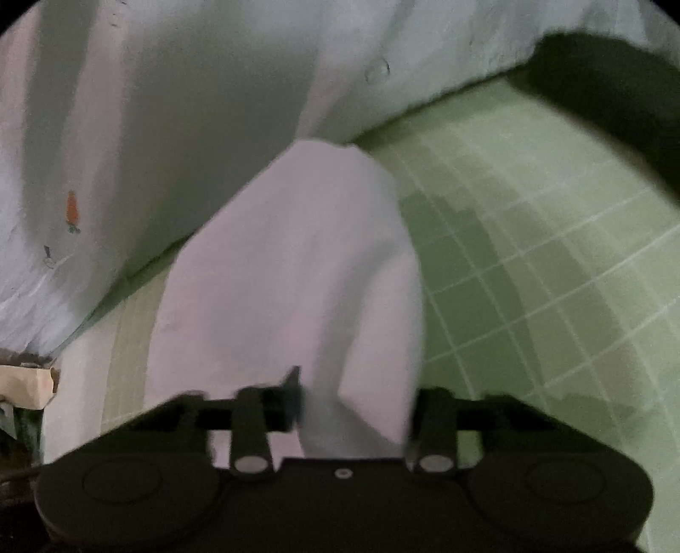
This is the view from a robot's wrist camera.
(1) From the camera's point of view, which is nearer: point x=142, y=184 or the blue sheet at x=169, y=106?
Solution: the blue sheet at x=169, y=106
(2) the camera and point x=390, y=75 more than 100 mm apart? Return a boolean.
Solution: true
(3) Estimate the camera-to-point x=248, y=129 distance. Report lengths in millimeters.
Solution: 284 mm
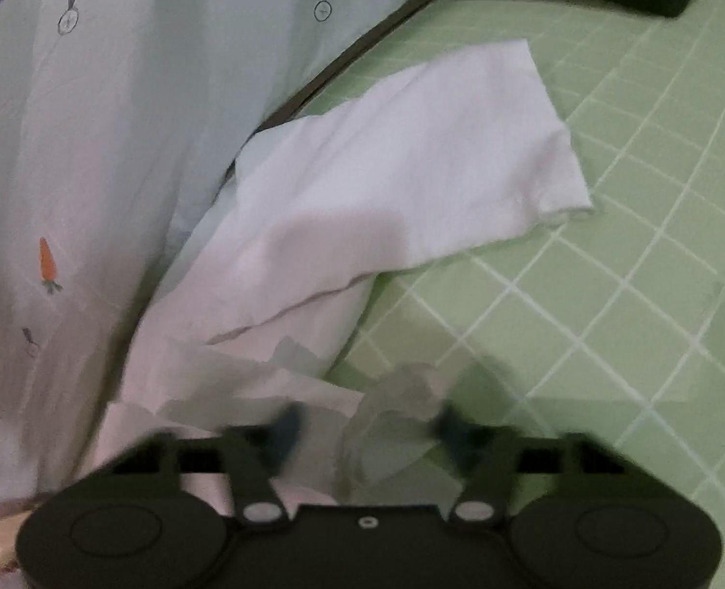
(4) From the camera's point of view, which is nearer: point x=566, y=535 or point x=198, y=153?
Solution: point x=566, y=535
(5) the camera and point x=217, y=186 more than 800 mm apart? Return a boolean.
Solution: false
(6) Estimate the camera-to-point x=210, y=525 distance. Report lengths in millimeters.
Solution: 47 mm
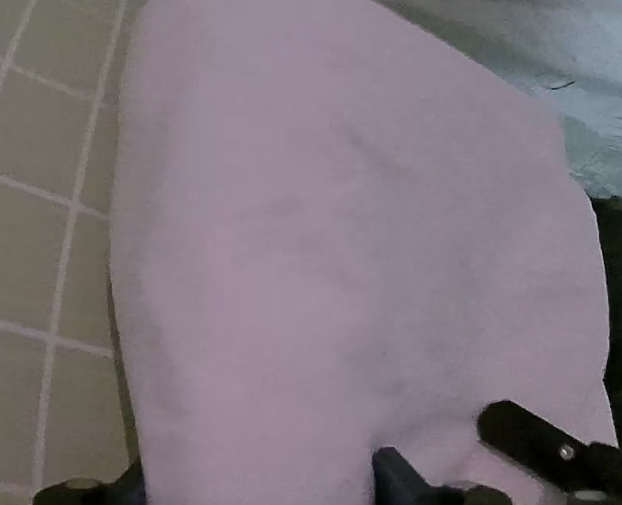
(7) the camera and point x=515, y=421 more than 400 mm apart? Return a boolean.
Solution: false
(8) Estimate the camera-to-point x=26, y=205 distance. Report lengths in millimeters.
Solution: 166 mm
